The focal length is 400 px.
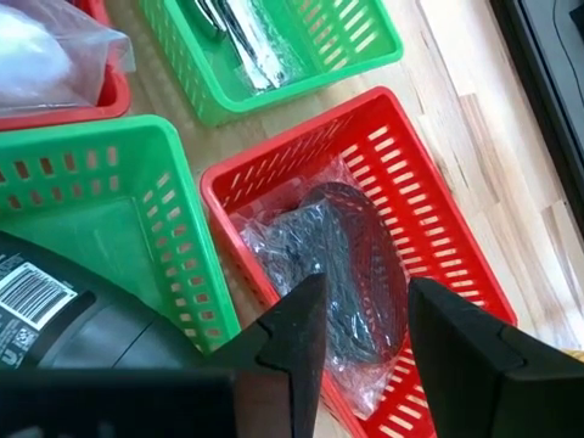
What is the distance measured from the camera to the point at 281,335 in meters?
0.070

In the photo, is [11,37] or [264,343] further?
[11,37]

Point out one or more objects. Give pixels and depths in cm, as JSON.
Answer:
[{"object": "wrapped dark disc", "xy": [330, 260], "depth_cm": 18.2}]

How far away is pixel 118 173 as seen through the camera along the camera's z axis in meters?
0.168

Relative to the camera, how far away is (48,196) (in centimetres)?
16.4

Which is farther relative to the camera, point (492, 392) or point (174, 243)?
point (174, 243)

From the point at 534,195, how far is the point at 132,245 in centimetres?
32.0

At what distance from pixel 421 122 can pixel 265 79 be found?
12.5 cm

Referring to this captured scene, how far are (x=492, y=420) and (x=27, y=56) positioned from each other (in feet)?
0.502

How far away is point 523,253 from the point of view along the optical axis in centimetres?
30.6

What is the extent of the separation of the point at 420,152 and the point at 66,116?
155 mm

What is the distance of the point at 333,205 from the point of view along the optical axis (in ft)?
0.622

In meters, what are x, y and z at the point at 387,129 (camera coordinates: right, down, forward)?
(0.051, -0.048, 0.207)

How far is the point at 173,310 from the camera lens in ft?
0.608

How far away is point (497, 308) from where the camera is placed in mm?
209

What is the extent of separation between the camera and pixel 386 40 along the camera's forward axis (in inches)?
8.28

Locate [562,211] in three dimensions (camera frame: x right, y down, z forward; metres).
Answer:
(0.251, -0.007, 0.341)

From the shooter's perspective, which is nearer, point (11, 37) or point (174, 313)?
point (11, 37)
